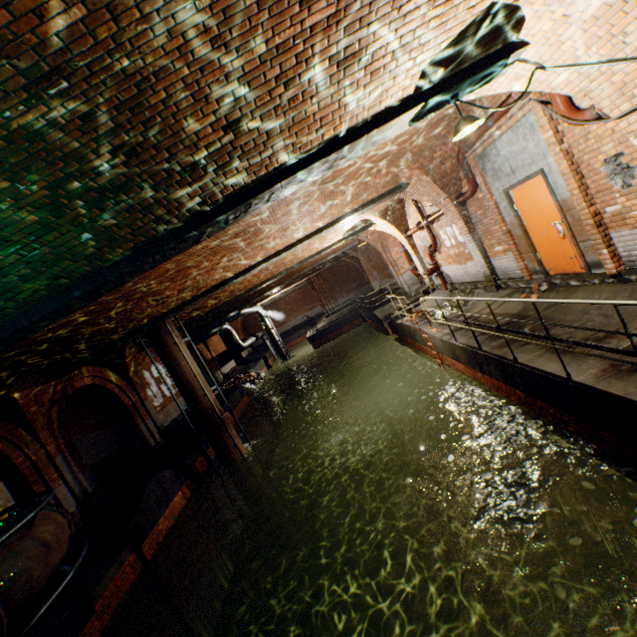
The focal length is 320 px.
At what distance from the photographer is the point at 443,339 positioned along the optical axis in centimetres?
906

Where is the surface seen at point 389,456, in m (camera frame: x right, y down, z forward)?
(3.24, 6.27, 14.48)

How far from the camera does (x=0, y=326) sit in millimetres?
4148

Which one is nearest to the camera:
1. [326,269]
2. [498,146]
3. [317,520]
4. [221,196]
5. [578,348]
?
[221,196]

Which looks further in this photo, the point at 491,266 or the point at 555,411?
the point at 491,266

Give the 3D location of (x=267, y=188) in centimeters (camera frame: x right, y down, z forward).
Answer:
(-65, -165, 405)

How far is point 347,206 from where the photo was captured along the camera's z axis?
8.63m

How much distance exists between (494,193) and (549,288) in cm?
252

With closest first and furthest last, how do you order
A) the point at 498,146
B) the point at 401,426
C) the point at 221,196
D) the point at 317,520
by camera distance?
the point at 221,196
the point at 498,146
the point at 317,520
the point at 401,426

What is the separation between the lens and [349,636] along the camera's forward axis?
8258 mm

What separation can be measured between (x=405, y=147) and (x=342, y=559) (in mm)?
12211

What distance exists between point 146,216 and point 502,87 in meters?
5.33

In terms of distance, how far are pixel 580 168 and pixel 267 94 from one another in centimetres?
543

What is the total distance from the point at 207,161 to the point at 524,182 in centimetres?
634

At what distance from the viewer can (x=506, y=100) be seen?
5.85 m

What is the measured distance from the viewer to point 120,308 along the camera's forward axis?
755 cm

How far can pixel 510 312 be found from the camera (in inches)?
311

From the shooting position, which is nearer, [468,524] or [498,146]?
[498,146]

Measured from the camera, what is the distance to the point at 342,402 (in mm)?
24094

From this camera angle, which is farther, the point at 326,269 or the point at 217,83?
the point at 326,269

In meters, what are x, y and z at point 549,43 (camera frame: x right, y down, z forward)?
(2.83, -3.36, 3.89)

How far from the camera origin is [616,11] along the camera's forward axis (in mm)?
3332

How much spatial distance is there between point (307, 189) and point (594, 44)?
173 inches
